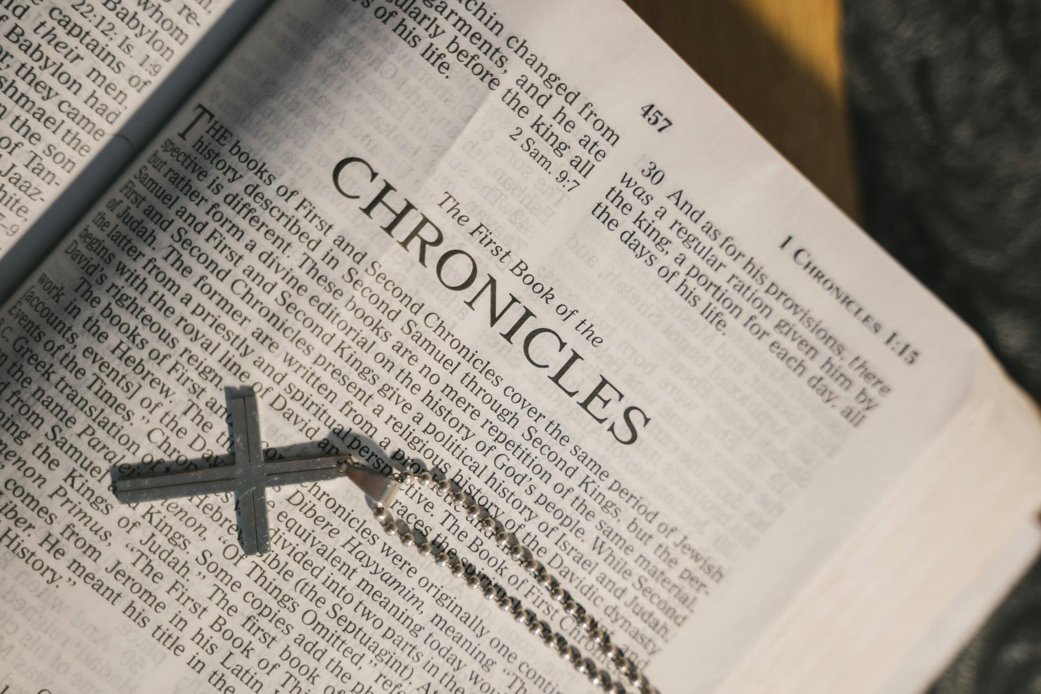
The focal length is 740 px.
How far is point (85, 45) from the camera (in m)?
0.123
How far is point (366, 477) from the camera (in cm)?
12.3
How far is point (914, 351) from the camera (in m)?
0.127
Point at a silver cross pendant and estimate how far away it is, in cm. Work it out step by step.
Location: (253, 475)
Edge pixels: (116, 482), (392, 477)
Span in pixels = sqrt((392 - 116)^2 + (482 - 477)^2) = 276 px
Actual span ≈ 4.6 cm
Distance from the camera = focal length * actual span / span in pixels = 740 * 4.6 / 276 = 12.3 cm
